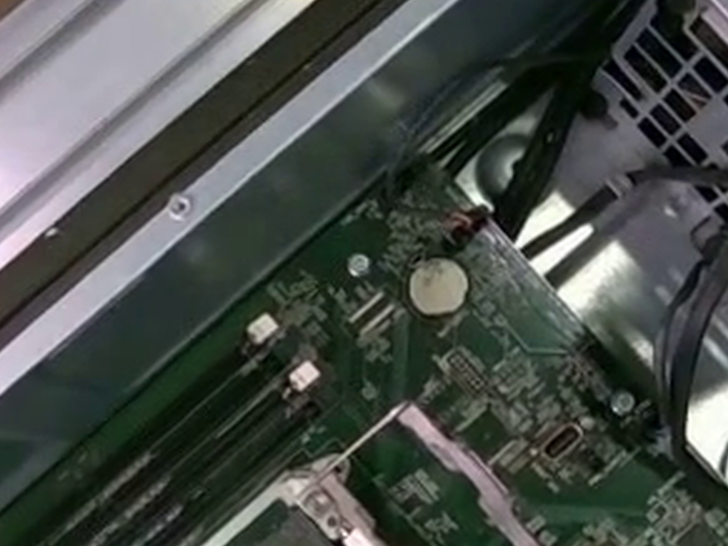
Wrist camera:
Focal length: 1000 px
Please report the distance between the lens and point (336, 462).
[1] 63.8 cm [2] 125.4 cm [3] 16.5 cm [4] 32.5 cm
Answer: 4
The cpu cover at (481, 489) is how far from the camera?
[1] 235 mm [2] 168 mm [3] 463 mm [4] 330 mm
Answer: 4
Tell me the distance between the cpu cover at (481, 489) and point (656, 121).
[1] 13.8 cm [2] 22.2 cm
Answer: 1
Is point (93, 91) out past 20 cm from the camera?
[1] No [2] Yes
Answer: 2
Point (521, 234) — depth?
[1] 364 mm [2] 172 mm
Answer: 1
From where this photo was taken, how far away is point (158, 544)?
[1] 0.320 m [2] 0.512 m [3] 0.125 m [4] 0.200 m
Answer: 1
